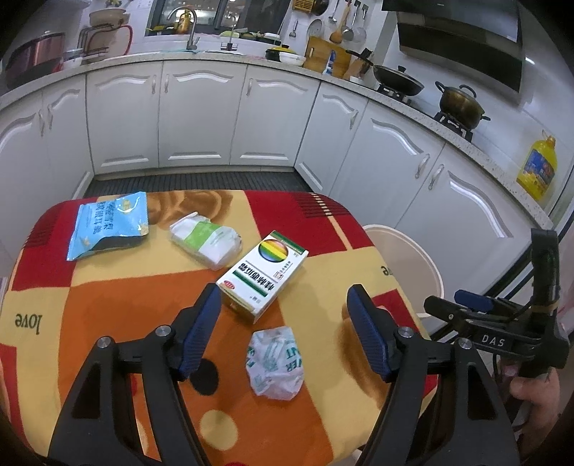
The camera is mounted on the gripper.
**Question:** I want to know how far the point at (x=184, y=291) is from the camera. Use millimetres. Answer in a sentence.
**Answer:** Along the camera's viewing axis, the point at (x=184, y=291) is 209 millimetres out.

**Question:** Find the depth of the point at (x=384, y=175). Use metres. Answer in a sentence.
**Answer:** Looking through the camera, the point at (x=384, y=175) is about 0.848 metres away.

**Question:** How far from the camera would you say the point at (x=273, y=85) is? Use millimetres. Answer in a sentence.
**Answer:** The depth of the point at (x=273, y=85) is 1055 millimetres.

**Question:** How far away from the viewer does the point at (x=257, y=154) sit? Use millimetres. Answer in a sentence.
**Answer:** The distance between the lens and the point at (x=257, y=154) is 1368 millimetres.

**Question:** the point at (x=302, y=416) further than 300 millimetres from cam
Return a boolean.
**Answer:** false

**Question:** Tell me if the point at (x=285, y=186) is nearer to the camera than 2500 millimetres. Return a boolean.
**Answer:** true

